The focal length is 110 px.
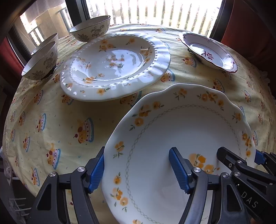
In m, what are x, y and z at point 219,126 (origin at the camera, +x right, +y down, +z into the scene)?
(0.115, 0.008, 0.120)

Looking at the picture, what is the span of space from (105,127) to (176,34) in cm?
34.3

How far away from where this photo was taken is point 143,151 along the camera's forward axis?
0.116 meters

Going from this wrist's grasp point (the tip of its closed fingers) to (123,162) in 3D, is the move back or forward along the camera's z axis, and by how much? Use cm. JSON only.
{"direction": "back", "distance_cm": 2.5}

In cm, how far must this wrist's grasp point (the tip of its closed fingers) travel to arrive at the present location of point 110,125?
5.0

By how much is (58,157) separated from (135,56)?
0.753ft

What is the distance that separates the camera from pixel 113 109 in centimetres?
15.2

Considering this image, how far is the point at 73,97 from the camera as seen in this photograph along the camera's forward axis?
0.123 meters

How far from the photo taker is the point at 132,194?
9.8 centimetres

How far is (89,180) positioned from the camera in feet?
0.216

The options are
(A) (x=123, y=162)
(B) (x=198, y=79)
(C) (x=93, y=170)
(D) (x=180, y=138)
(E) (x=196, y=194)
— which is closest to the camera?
(E) (x=196, y=194)

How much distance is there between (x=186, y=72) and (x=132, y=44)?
130mm

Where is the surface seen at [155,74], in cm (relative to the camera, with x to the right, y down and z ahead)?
(2.3, -6.2, 13.3)

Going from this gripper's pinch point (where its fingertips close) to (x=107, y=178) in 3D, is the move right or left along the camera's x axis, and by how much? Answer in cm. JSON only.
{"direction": "left", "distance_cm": 3.1}

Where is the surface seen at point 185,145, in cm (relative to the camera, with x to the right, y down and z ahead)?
(5.9, 3.2, 12.4)

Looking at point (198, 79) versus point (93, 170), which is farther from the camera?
point (198, 79)

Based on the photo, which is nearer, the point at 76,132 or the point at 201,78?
the point at 76,132

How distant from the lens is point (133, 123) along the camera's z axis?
0.367 ft

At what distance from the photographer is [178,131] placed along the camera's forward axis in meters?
0.128

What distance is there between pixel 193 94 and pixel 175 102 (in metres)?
0.027

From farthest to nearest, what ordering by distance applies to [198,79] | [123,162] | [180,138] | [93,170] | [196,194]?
[198,79]
[180,138]
[123,162]
[93,170]
[196,194]

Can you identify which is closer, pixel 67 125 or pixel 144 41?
pixel 67 125

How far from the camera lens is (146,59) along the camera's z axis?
17.0cm

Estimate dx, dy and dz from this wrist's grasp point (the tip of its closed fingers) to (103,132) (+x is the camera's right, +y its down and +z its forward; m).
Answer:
(-0.049, -0.018, 0.010)

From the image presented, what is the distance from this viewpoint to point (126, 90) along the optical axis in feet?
0.404

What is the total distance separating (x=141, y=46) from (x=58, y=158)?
0.257 m
